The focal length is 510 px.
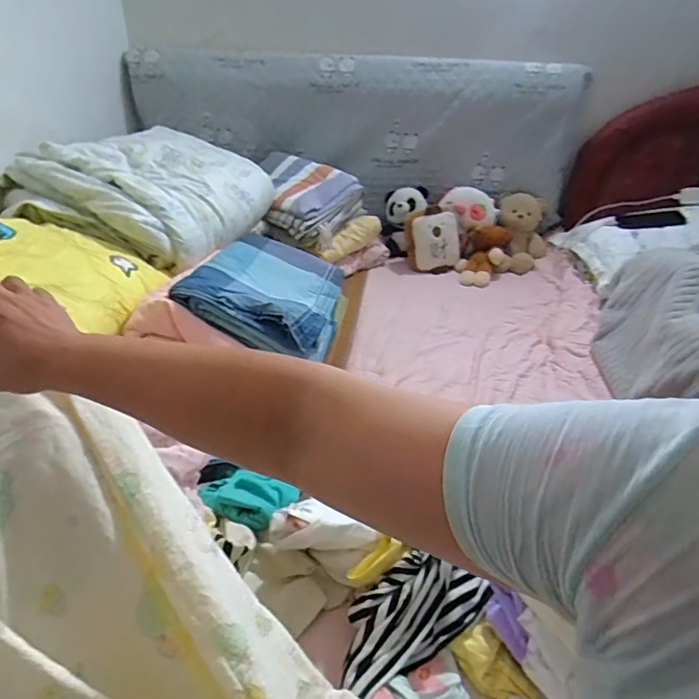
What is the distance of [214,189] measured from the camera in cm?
121.6

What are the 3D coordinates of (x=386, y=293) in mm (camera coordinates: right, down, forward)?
(107, -164, 1482)

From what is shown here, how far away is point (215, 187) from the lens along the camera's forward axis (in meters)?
1.217

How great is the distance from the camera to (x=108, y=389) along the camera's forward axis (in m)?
0.378

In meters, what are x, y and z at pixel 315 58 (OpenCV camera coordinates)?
(-0.104, -0.882, 1.533)

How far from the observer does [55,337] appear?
39.7 centimetres

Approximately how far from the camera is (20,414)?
45.7 centimetres

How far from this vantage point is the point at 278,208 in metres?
1.407

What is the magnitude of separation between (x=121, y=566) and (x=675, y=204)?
1.839 m

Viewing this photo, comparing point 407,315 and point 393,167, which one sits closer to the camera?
point 407,315

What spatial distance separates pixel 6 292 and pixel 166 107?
4.701 feet

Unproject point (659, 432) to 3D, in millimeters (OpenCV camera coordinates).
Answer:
(127, 34, 208)

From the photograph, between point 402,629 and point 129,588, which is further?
point 402,629

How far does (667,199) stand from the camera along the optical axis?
166.0 cm

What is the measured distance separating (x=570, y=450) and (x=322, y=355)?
2.423 ft

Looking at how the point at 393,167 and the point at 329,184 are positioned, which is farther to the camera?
the point at 393,167

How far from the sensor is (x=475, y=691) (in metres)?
0.593

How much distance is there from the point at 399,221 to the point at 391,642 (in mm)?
1369

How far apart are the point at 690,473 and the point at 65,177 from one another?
1.180 metres

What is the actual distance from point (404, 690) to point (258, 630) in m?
0.183

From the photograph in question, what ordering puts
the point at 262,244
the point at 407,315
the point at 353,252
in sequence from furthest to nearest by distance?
1. the point at 353,252
2. the point at 407,315
3. the point at 262,244

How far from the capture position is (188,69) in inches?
58.81

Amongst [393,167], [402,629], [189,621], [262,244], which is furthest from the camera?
[393,167]
